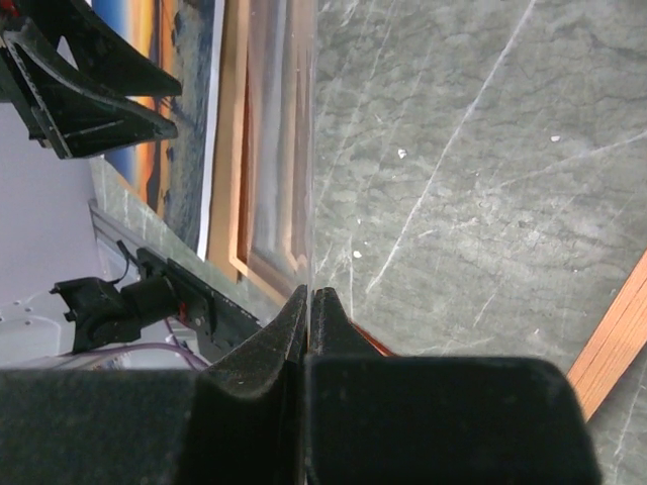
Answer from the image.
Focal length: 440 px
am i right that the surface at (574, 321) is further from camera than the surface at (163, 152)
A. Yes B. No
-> B. No
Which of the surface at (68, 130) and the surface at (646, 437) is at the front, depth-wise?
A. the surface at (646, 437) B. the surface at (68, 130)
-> A. the surface at (646, 437)
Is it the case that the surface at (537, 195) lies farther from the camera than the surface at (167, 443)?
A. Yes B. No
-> A. Yes
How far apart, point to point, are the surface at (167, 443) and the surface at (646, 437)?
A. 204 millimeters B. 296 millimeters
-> B. 296 millimeters
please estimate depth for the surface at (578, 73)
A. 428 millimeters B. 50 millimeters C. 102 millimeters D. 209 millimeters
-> D. 209 millimeters
